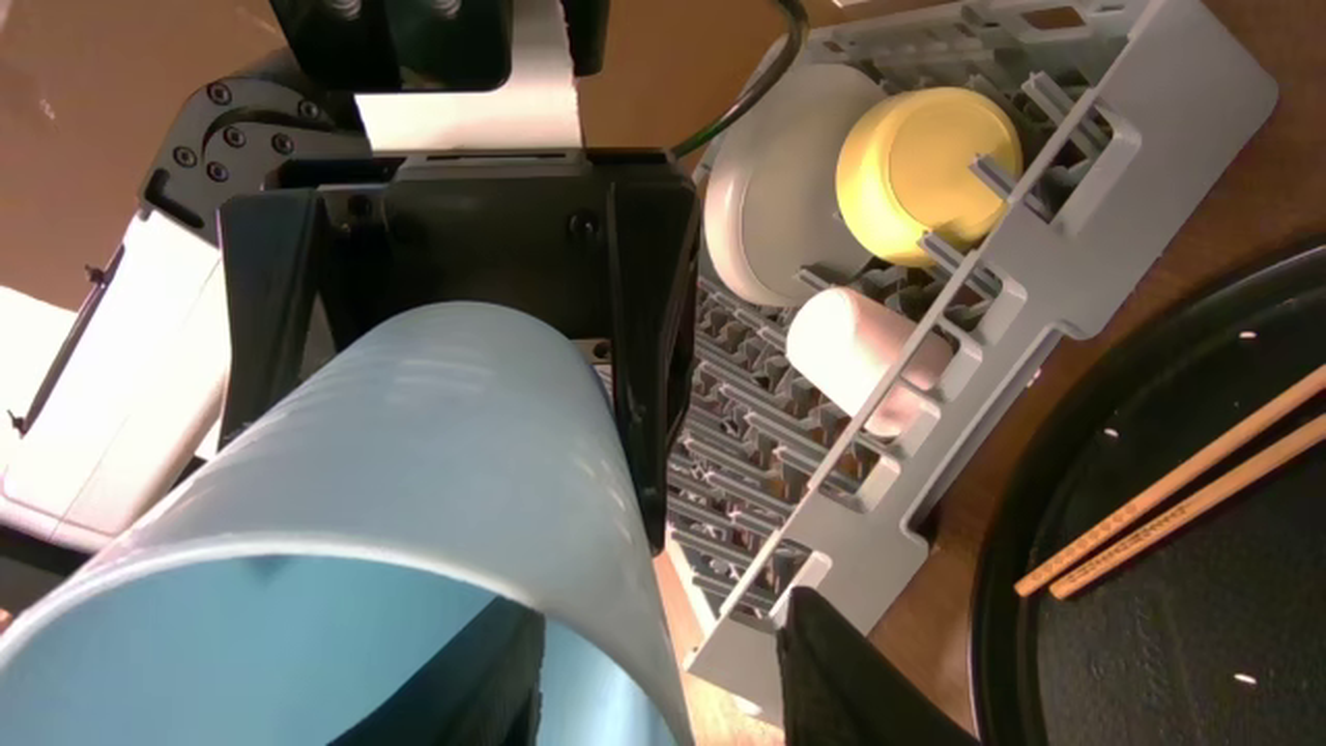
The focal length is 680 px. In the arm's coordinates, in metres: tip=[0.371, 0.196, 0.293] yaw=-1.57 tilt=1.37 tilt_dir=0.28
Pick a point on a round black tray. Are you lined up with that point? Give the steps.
Round black tray: at (1175, 660)
Spot straight below the gripper: (655, 619)
Offset right in the image ≈ -0.025 m (measured in the arm's xy plane; from this camera angle, the point appears right of the landing spot)
Offset up in the image ≈ 0.081 m (measured in the arm's xy plane; from this camera angle, the point appears below the landing spot)
Image right, in the arm's axes = (cos(yaw), sin(yaw)) = (cos(-1.57), sin(-1.57)) = (0.001, -1.000)
Image up, in the arm's axes = (-sin(yaw), cos(yaw)) = (1.000, 0.001)
Move = offset right × image right + offset up × image up = -0.025 × (0.001, -1.000) + 0.081 × (1.000, 0.001) = (0.081, 0.025) m
Target = tip + move = (0.371, 0.196) + (0.081, 0.025) = (0.452, 0.221) m
Length of the move = √(0.081² + 0.025²) = 0.085 m
Lined up (within 0.02 m)? 0.085 ≥ 0.02, so no
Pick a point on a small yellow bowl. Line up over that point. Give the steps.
Small yellow bowl: at (914, 193)
Spot straight below the gripper: (655, 619)
Offset right in the image ≈ 0.000 m
Offset up in the image ≈ 0.336 m
Image right, in the arm's axes = (cos(yaw), sin(yaw)) = (cos(-1.57), sin(-1.57)) = (0.001, -1.000)
Image up, in the arm's axes = (-sin(yaw), cos(yaw)) = (1.000, 0.001)
Move = offset right × image right + offset up × image up = 0.000 × (0.001, -1.000) + 0.336 × (1.000, 0.001) = (0.336, 0.000) m
Target = tip + move = (0.371, 0.196) + (0.336, 0.000) = (0.707, 0.196) m
Length of the move = √(0.336² + 0.000²) = 0.336 m
Lined up already (within 0.02 m)? 0.336 ≥ 0.02, so no
